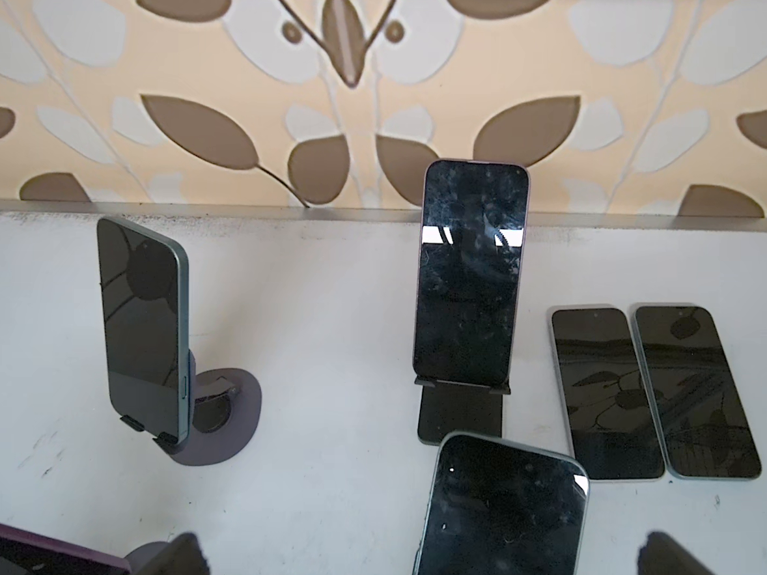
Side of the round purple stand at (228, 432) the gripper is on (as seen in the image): right
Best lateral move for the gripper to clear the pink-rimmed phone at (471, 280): left.
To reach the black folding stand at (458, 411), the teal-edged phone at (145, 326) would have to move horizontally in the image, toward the right.
